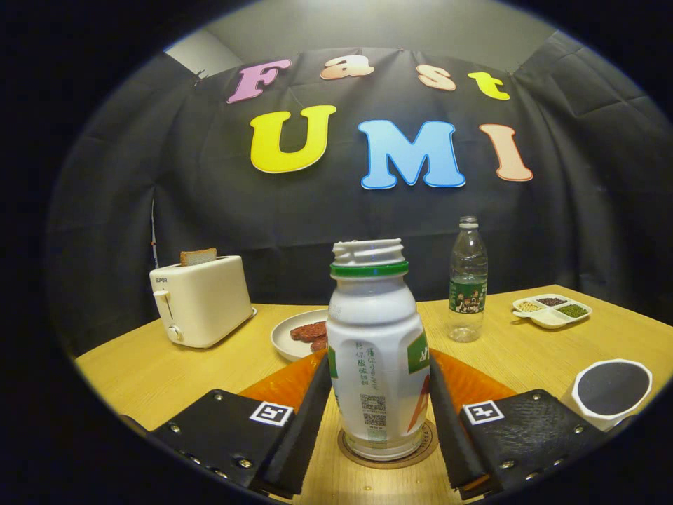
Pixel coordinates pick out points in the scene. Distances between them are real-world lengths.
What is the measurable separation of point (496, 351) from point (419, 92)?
1.009 meters

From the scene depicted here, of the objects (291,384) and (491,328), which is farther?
(491,328)

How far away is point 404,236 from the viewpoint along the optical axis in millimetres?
653

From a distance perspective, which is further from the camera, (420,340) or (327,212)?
(327,212)

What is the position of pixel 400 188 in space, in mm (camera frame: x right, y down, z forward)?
(188, -227, 658)

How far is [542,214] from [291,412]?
0.955 meters

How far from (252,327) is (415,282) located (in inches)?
18.55

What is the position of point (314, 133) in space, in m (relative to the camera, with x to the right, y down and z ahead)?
(-0.096, -0.460, 0.687)

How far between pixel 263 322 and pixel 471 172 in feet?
2.583

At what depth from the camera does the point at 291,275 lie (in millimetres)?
682

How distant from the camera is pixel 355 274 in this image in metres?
0.095

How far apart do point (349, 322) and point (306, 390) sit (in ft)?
0.144

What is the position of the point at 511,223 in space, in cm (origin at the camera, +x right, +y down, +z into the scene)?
(57.9, -12.3, 60.6)

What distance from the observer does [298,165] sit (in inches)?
26.99

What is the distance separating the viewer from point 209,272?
364 mm

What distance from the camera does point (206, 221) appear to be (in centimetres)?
70.3

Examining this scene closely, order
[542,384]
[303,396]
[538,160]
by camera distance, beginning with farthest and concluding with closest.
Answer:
[538,160] > [542,384] > [303,396]

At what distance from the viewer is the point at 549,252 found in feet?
1.885

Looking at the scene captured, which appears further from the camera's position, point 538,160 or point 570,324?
point 538,160

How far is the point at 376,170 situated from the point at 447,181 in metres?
0.231

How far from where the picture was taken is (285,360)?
274 mm

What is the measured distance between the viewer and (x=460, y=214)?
635mm

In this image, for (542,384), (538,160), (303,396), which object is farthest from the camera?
(538,160)
